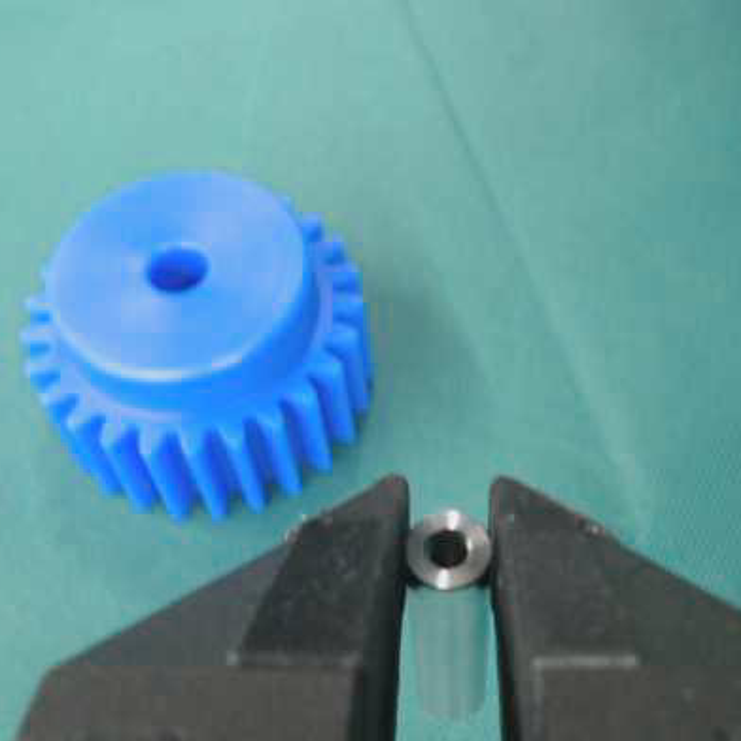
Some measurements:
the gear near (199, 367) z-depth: 25.9 cm
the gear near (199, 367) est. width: 7.8 cm
